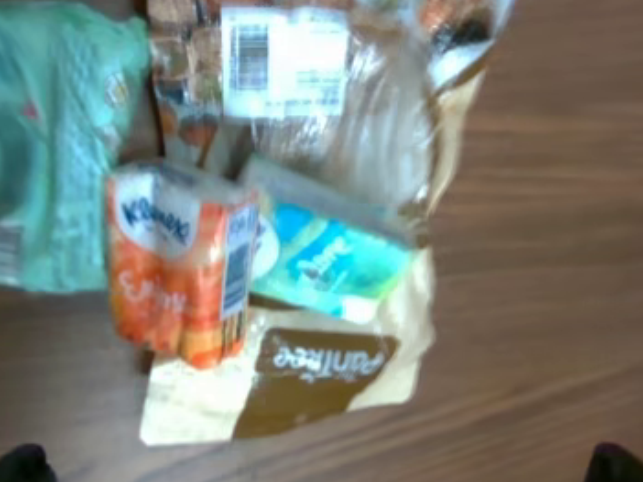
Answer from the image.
Suppose the snack bag @ (180,215) and a cup placed at the exact middle of the image trade positions. Which way does the snack bag @ (180,215) travel, left or right?
right
Which side of the frame, left or right, holds the teal packet @ (54,61)?
left
